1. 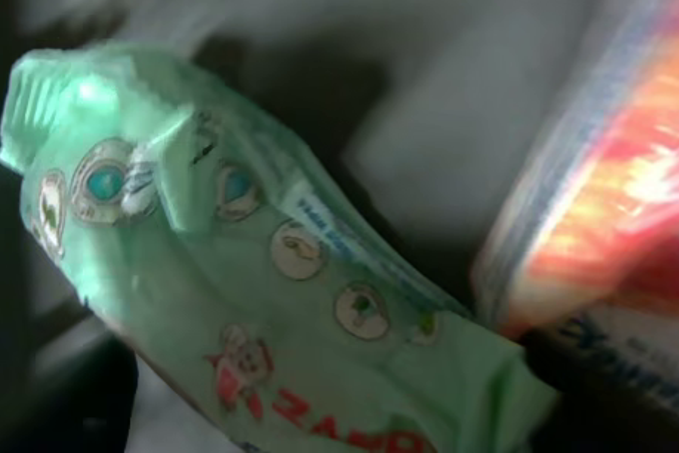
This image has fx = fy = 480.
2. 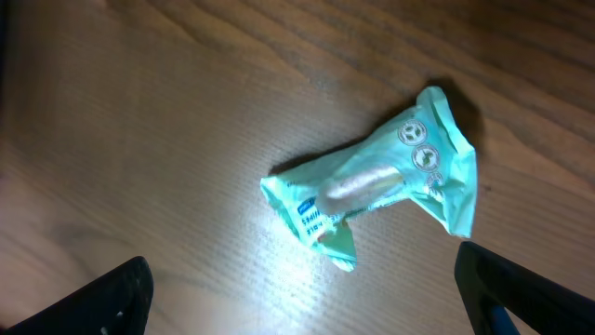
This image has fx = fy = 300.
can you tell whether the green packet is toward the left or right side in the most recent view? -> right
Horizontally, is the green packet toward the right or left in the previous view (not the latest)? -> left
